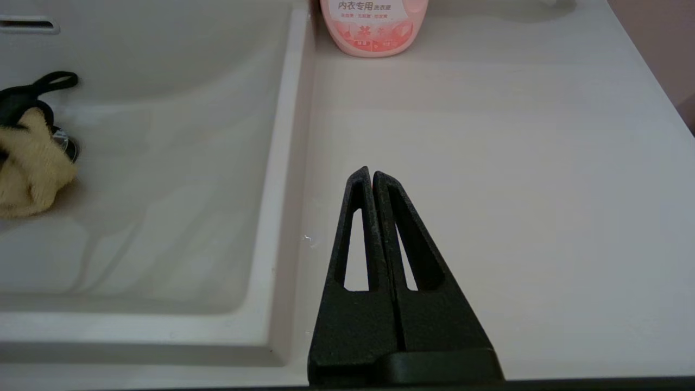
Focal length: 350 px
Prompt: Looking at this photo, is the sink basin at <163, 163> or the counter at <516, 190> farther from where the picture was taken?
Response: Probably the sink basin.

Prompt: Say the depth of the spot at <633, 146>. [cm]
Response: The spot at <633, 146> sits about 32.4 centimetres away.

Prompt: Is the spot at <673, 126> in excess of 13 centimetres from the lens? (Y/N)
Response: Y

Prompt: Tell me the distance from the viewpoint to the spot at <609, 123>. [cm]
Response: Estimated at 33.7 centimetres.

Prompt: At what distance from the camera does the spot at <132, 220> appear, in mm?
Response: Depth: 344 millimetres.

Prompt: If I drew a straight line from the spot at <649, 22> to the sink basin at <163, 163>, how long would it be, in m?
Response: Roughly 0.678 metres in a straight line.

